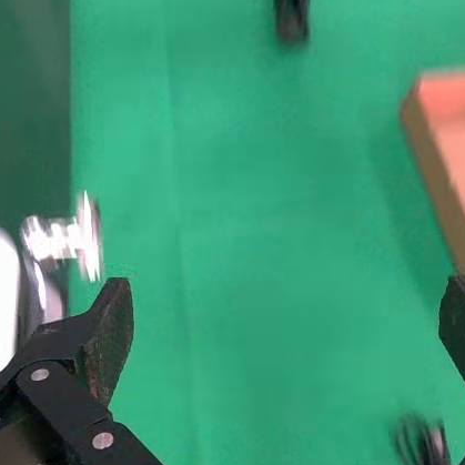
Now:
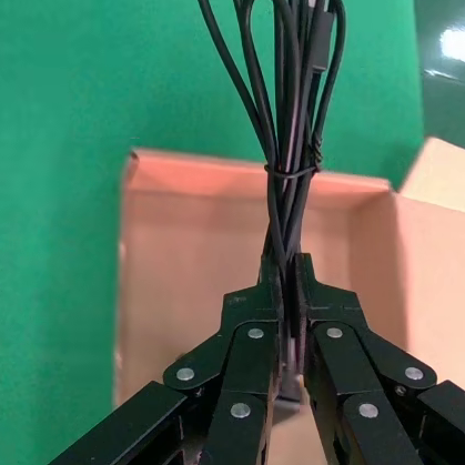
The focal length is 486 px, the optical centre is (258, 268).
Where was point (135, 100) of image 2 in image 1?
[387, 73]
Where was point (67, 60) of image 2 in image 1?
[344, 63]
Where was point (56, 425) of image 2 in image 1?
[411, 249]
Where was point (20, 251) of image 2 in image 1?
[358, 163]
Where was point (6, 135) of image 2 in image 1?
[329, 108]
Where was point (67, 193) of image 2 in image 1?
[370, 129]
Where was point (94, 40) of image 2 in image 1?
[354, 49]
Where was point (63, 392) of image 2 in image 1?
[408, 231]
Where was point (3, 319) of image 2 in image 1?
[363, 198]
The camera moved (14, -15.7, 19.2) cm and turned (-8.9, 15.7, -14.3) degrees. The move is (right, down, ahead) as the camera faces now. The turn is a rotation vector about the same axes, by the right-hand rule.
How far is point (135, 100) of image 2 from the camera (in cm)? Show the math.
Match in image 1: (387, 73)
Lens distortion: small
Without the rotation = (387, 73) rotated by (8.9, -15.7, 14.3) degrees = (310, 15)
Shift in x = 310 - 135 = 175 px
Pixels from centre = 310 - 258 = 52 px
Depth = (focal length * move right - pixels from centre * move ahead) / shift = (486 * 14 - 52 * 19.2) / 175 = (6804 - 998.4) / 175 = 5805.6 / 175 = 33.2 cm
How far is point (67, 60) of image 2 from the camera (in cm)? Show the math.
Match in image 1: (344, 63)
Lens distortion: small
Without the rotation = (344, 63) rotated by (8.9, -15.7, 14.3) degrees = (273, -12)
Shift in x = 273 - 67 = 206 px
Pixels from centre = 273 - 258 = 15 px
Depth = (focal length * move right - pixels from centre * move ahead) / shift = (486 * 14 - 15 * 19.2) / 206 = (6804 - 288) / 206 = 6516 / 206 = 31.6 cm
